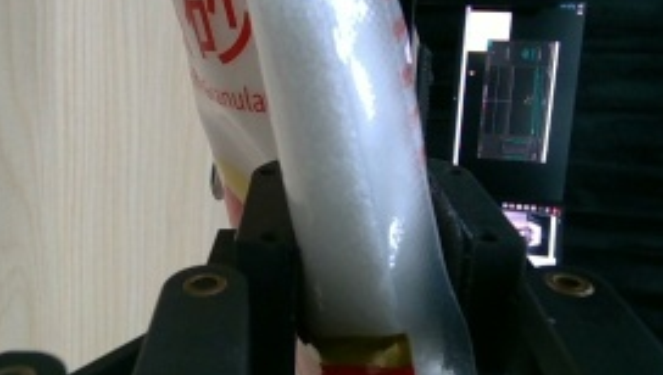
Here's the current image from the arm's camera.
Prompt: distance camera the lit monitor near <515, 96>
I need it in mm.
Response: It's roughly 1479 mm from the lens.

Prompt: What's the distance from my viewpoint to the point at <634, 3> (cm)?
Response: Close to 160.0 cm.

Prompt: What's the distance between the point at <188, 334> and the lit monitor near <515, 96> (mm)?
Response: About 1536 mm.

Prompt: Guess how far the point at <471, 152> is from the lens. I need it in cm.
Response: Roughly 153.4 cm.

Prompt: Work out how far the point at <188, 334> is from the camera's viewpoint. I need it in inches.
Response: Somewhere near 2.4 in.

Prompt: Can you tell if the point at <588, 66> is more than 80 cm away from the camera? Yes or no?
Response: yes

